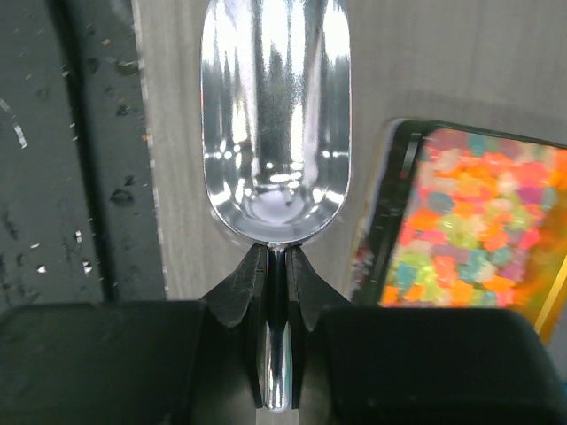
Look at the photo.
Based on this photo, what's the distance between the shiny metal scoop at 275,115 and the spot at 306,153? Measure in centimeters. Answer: A string stretched from the shiny metal scoop at 275,115 to the spot at 306,153 would measure 2.0 centimeters.
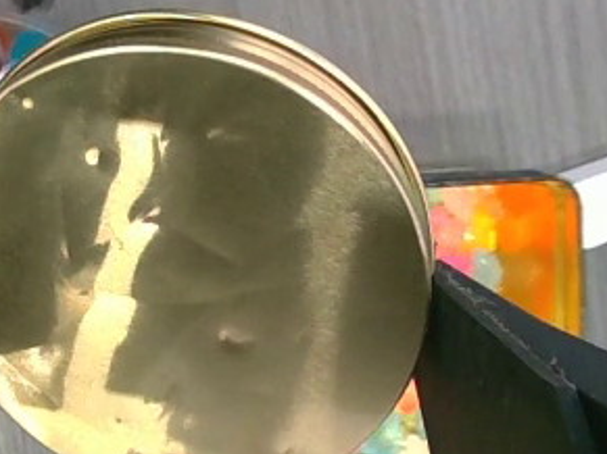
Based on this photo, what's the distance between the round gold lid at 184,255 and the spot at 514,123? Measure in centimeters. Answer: A string stretched from the round gold lid at 184,255 to the spot at 514,123 would measure 26.1 centimeters.
